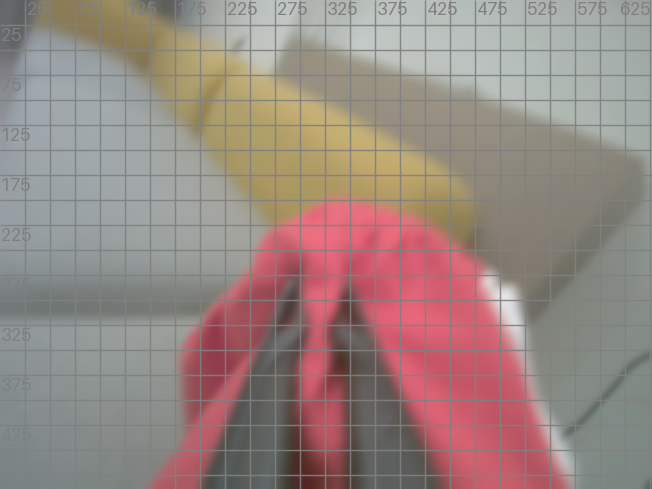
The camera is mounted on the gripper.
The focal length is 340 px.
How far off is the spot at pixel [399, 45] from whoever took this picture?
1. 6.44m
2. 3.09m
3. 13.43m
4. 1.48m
4. 1.48m
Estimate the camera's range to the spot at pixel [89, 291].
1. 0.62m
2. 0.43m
2. 0.43m
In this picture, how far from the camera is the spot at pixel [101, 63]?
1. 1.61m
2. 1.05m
1. 1.61m
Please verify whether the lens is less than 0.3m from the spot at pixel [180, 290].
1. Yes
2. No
2. No
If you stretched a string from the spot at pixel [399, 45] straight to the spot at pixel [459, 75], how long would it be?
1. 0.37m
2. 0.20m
1. 0.37m
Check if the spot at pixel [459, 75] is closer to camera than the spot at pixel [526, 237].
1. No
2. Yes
1. No
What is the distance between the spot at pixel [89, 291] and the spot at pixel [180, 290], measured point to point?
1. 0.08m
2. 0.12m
2. 0.12m
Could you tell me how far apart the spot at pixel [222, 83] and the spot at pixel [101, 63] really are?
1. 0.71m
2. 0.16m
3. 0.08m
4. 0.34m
1. 0.71m
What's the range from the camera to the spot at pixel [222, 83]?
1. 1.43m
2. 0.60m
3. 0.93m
1. 1.43m
